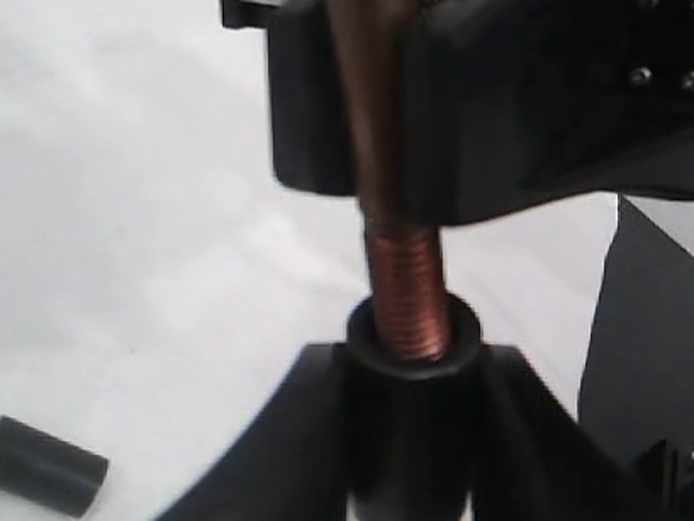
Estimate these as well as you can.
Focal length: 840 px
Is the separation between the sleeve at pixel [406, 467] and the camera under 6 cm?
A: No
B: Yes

A

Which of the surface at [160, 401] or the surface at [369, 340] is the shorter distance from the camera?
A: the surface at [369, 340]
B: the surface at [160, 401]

A

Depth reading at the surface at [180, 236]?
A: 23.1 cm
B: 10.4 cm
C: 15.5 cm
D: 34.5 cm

D

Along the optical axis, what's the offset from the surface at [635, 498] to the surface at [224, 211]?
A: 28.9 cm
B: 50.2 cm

A

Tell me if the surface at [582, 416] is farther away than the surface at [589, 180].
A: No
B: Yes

B

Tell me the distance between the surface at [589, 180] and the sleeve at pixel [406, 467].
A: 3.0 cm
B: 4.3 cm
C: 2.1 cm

B

